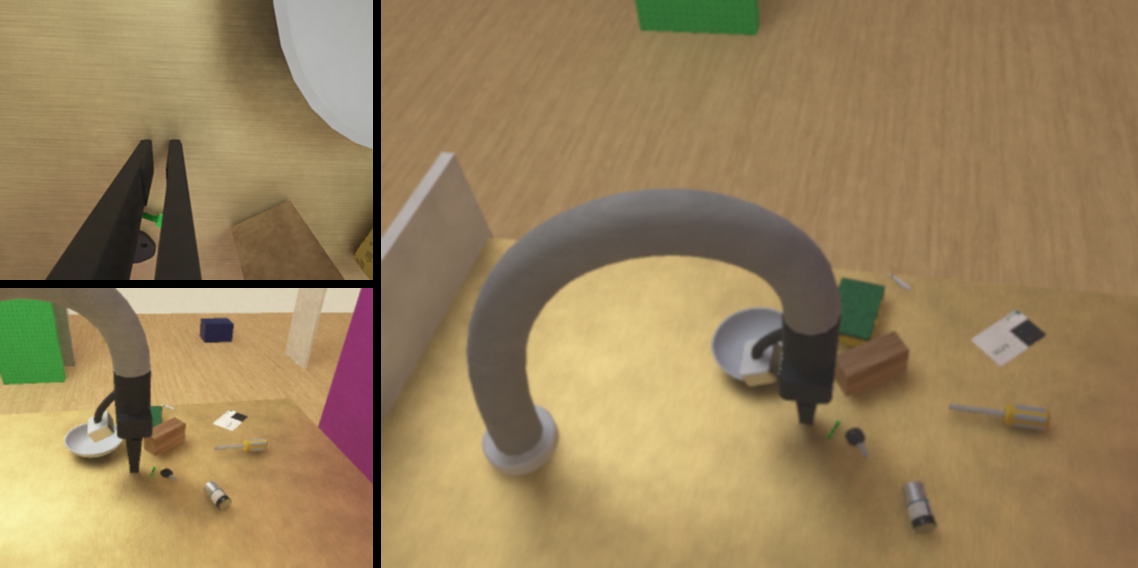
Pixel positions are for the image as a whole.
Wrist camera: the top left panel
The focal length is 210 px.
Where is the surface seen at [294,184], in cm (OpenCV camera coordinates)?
(5.6, 2.3, 10.9)

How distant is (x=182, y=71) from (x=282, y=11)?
0.04 m

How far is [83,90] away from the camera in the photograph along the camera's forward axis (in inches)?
3.50

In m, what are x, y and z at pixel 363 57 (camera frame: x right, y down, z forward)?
(0.068, -0.032, 0.081)

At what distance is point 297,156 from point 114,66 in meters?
0.09

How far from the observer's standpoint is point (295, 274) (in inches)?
3.27

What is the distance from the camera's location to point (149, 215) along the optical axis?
0.11 m

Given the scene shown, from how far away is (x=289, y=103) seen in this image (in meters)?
0.09

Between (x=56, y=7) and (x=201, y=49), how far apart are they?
0.180ft

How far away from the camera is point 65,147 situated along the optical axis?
3.91 inches

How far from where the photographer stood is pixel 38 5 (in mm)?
76

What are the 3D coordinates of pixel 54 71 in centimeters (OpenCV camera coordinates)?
(-5.4, -2.8, 8.6)

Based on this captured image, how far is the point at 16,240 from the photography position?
123 mm

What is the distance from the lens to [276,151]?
0.332ft

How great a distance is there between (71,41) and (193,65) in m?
0.05

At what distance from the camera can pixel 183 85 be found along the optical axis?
0.09m
